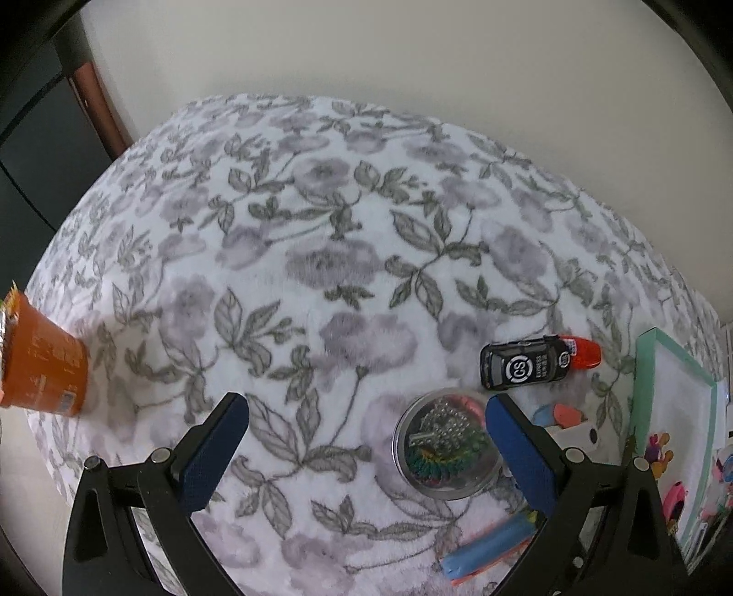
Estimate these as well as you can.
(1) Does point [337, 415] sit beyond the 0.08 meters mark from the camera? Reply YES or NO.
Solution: YES
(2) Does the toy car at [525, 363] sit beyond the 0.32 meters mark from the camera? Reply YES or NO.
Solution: NO
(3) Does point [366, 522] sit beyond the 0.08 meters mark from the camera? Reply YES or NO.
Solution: YES
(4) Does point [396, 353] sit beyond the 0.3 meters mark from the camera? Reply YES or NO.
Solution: NO
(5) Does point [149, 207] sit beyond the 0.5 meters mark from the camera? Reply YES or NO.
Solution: NO
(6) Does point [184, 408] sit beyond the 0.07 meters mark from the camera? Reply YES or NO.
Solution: YES
